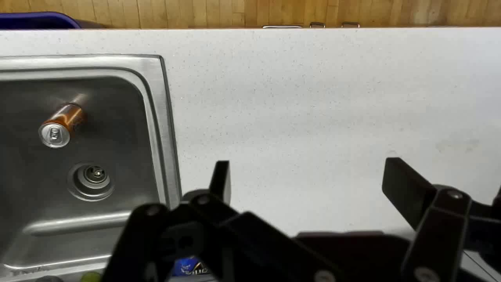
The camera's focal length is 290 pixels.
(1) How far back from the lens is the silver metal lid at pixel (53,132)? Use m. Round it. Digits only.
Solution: 0.56
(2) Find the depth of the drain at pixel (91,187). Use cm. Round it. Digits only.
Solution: 76
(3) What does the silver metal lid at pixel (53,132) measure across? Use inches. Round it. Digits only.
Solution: 2
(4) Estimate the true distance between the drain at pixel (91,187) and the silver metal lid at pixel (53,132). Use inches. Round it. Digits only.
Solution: 10
